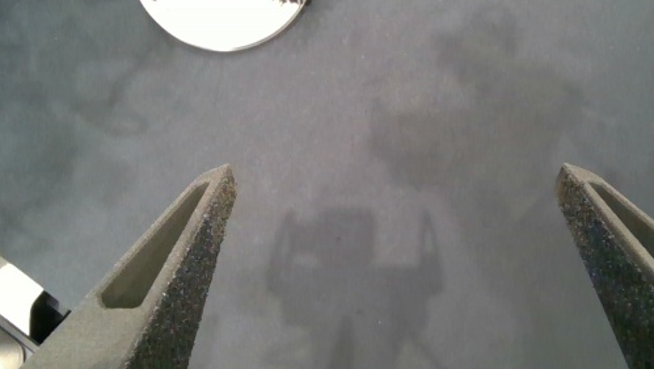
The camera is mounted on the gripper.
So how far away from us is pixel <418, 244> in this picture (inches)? 12.5 inches or so.
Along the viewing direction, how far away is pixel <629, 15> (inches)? About 12.5 inches from the camera.
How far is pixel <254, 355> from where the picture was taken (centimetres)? 32.2 centimetres or so.
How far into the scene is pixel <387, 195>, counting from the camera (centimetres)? Approximately 32.2 centimetres.
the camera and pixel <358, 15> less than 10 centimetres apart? nope
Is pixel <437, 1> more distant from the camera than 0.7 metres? nope
